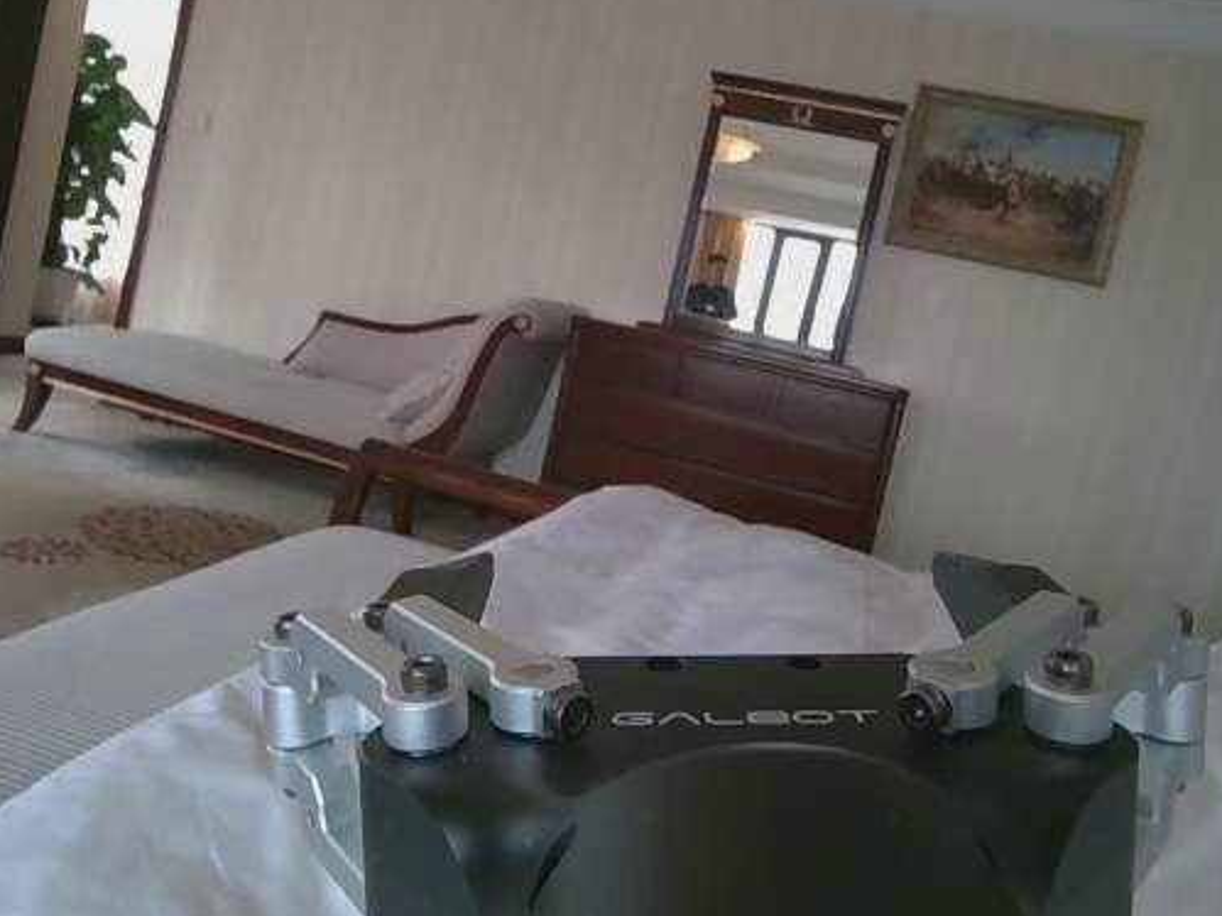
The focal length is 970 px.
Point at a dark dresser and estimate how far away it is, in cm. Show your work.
Pixel: (765, 437)
Edges: (559, 394), (889, 465)
Apparent size = √((889 - 559)² + (465 - 394)²) = 338 px
Physical size ≈ 112.0 cm
Distance = focal length × physical size / apparent size = 970 × 112.0 / 338 = 321.4 cm
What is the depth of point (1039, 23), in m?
3.461
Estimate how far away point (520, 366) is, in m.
3.236
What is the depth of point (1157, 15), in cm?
338.7
